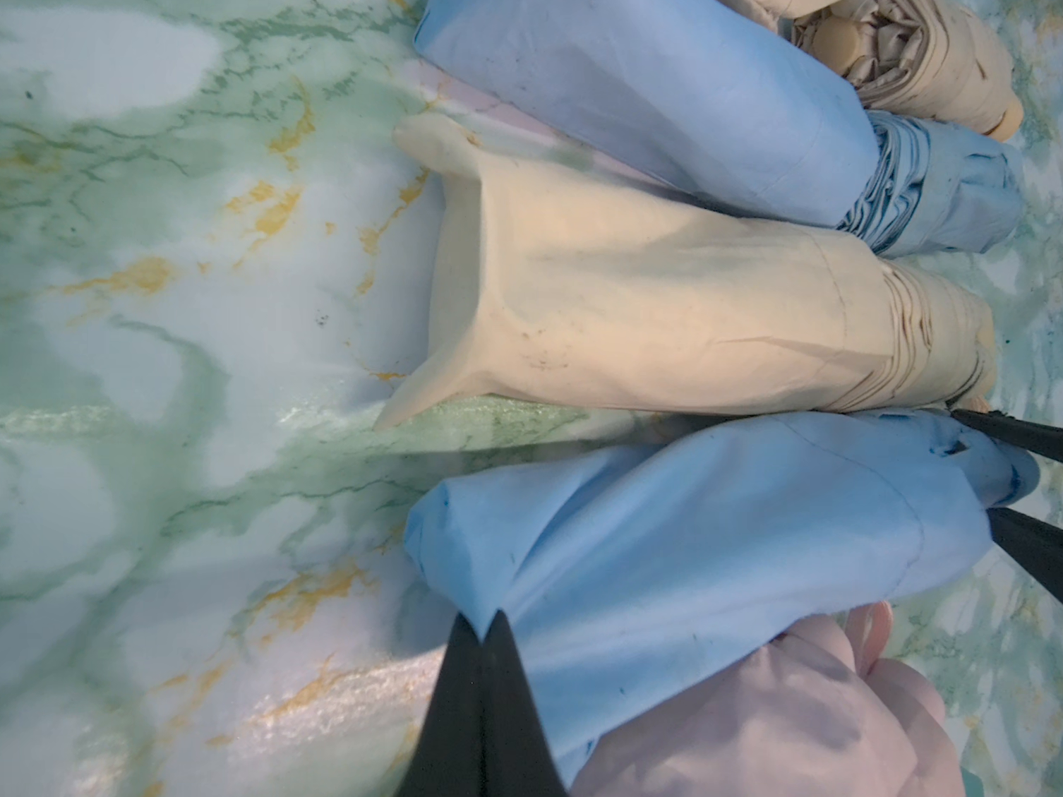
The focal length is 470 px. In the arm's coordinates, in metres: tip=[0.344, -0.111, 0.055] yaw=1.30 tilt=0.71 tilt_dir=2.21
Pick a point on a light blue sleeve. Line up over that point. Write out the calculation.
Light blue sleeve: pixel (648, 559)
Spot straight below the gripper: (400, 573)
Error right in the image ≈ 0.052 m
Error up in the image ≈ 0.007 m
Image right, in the arm's axes = (cos(yaw), sin(yaw)) = (cos(1.30), sin(1.30)) = (0.267, 0.964)
Image up, in the arm's axes = (-sin(yaw), cos(yaw)) = (-0.964, 0.267)
Move = error right × image right + error up × image up = 0.052 × (0.267, 0.964) + 0.007 × (-0.964, 0.267) = (0.007, 0.052) m
Goal = tip + move = (0.344, -0.111) + (0.007, 0.052) = (0.351, -0.059) m
Distance to move = √(0.007² + 0.052²) = 0.052 m
Already lined up (within 0.02 m)? 0.052 ≥ 0.02, so no
